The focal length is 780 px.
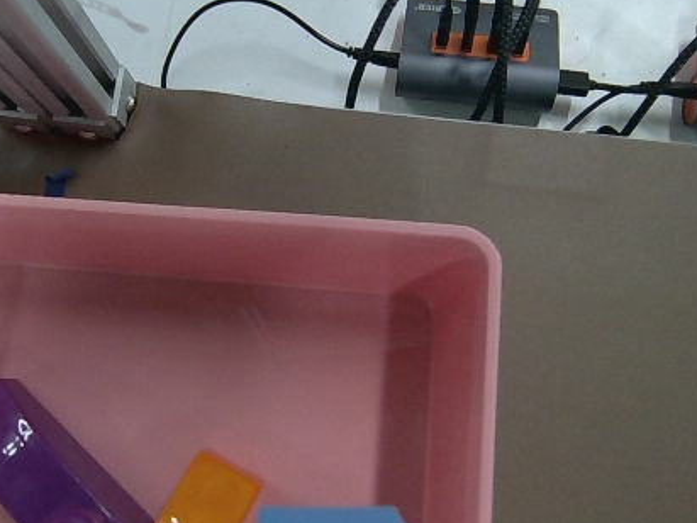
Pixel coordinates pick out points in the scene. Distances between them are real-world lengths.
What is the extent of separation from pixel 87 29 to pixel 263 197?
0.11 m

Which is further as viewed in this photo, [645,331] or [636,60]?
[636,60]

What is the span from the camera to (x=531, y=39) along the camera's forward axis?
48.3 centimetres

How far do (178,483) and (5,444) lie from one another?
78 mm

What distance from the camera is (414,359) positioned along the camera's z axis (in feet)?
1.20

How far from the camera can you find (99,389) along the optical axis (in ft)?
1.19

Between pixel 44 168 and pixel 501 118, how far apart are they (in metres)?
0.24

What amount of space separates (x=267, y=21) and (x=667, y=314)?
0.30m

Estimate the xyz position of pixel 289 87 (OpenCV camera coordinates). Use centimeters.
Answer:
(-3.8, -11.3, 50.4)

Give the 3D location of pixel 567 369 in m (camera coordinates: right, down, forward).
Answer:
(0.098, 0.049, 0.367)

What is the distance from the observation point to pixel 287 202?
1.250ft

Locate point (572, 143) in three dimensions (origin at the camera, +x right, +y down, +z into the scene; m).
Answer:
(0.107, -0.057, 0.387)

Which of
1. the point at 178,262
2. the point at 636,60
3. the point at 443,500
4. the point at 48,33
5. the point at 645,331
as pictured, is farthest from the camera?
the point at 636,60

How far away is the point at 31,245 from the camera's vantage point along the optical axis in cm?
33.5

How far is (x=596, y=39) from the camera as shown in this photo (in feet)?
1.68

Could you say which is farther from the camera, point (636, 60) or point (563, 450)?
point (636, 60)

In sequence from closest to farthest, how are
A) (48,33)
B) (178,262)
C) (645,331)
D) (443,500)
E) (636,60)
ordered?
(48,33) → (443,500) → (178,262) → (645,331) → (636,60)

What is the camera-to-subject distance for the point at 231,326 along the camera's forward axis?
36.9 centimetres

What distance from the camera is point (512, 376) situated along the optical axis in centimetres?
36.6

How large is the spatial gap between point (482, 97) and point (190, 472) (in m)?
0.25

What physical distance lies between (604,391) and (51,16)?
0.931ft

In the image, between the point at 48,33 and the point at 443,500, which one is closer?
the point at 48,33

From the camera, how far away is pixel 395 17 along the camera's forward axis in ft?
1.69
